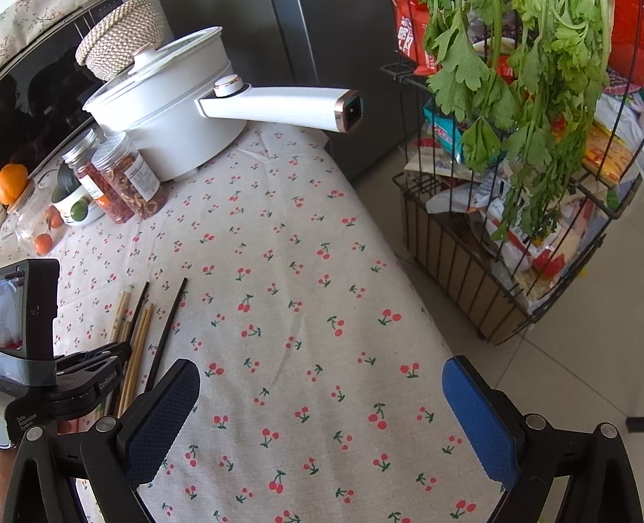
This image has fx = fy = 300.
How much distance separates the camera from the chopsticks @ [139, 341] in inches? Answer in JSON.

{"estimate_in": 10.3}

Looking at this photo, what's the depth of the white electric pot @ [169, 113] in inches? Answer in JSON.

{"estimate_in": 12.2}

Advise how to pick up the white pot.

Grip it firmly by its long handle and keep it level so the lid doesn't slide off.

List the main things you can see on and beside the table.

White pot, spice jars, chopsticks, fruit, wire basket, leafy greens

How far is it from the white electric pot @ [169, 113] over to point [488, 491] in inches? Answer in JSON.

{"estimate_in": 19.6}

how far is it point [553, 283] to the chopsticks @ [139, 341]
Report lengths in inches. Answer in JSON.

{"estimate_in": 17.2}

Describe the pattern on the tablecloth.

It is off-white with scattered small red cherries and green leaves.

